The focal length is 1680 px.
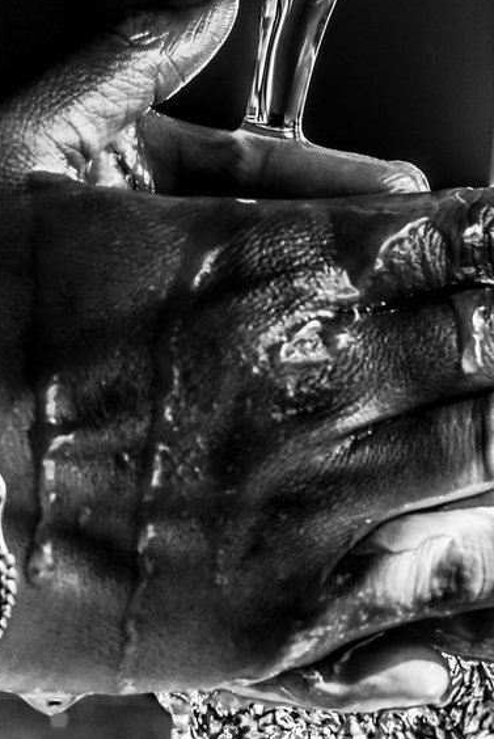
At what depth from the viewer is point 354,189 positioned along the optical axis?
1.86 feet

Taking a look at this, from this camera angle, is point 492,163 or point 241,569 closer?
point 241,569

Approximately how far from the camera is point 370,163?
1.87 ft

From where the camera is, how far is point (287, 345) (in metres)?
0.43

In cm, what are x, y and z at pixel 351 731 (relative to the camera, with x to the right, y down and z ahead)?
(3, 12, 54)

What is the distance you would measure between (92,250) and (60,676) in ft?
0.37

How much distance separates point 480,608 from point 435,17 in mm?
934

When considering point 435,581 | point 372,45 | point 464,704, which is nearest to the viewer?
point 435,581

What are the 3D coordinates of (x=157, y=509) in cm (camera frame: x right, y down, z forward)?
(-2, 4, 43)

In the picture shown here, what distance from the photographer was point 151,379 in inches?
16.9

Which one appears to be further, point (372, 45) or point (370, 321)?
point (372, 45)

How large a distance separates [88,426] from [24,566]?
4cm

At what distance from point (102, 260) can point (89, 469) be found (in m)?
0.06

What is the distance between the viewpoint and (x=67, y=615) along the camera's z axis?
436 millimetres

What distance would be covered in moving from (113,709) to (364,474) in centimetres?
67

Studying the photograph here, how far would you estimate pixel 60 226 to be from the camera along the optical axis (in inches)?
17.8

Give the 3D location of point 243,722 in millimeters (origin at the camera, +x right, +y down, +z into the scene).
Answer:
(-1, 113, 540)

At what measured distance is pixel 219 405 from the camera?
0.42m

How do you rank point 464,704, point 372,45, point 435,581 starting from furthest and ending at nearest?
point 372,45 → point 464,704 → point 435,581

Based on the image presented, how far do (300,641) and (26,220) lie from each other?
0.45 ft

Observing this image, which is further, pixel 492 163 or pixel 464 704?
pixel 492 163

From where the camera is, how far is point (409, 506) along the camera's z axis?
0.43 meters

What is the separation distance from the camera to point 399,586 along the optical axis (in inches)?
16.5
